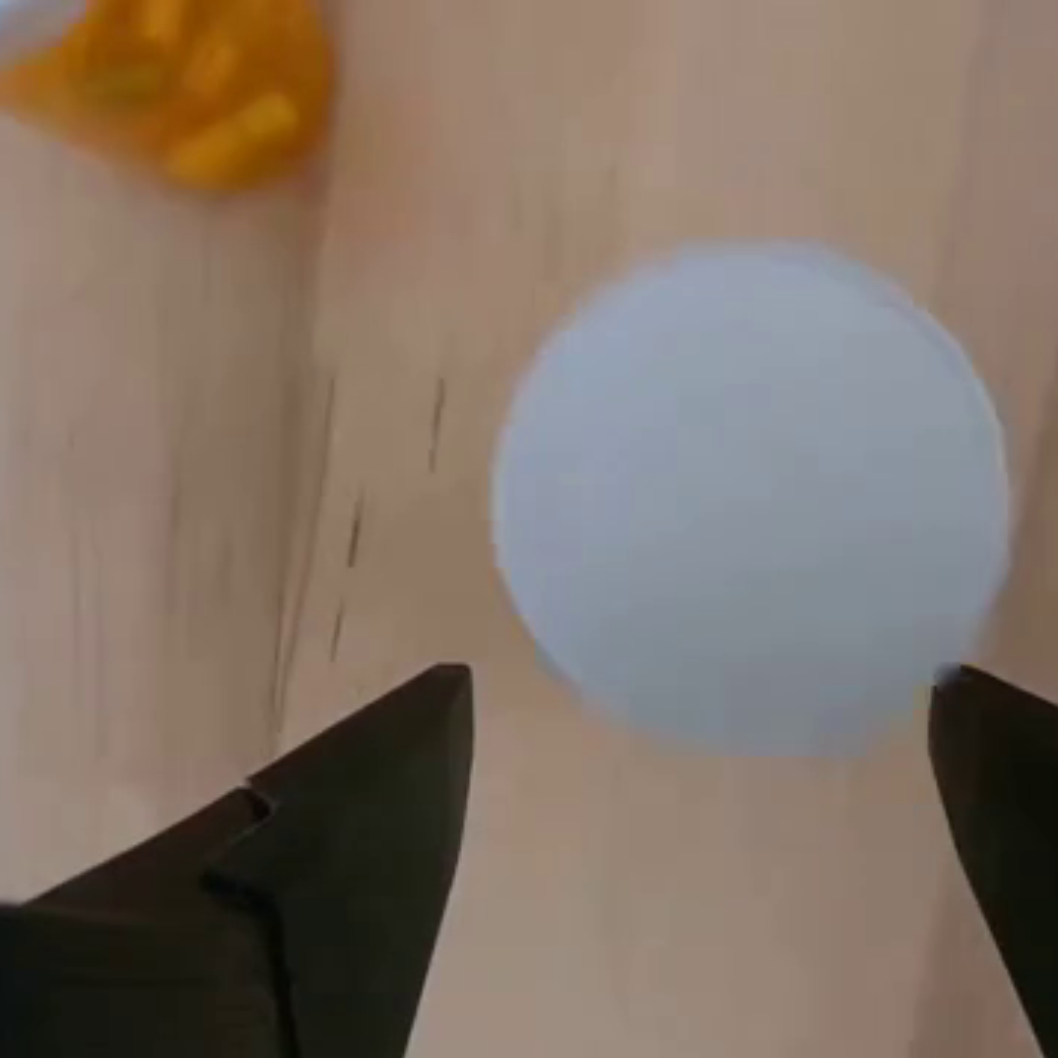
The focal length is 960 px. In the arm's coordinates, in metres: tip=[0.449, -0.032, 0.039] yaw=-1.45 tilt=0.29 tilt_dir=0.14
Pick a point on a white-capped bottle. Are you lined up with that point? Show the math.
White-capped bottle: pixel (752, 492)
Going straight down, the gripper lands at: (720, 701)
Offset right in the picture ≈ 0.000 m
Offset up in the picture ≈ 0.024 m
Picture right, in the arm's axes = (cos(yaw), sin(yaw)) = (cos(-1.45), sin(-1.45)) = (0.121, -0.993)
Picture up, in the arm's axes = (-sin(yaw), cos(yaw)) = (0.993, 0.121)
Move = offset right × picture right + offset up × picture up = 0.000 × (0.121, -0.993) + 0.024 × (0.993, 0.121) = (0.024, 0.003) m
New position = tip + move = (0.449, -0.032) + (0.024, 0.003) = (0.473, -0.029) m
Distance to move = √(0.024² + 0.003²) = 0.024 m
Lined up (within 0.02 m)? 0.024 ≥ 0.02, so no
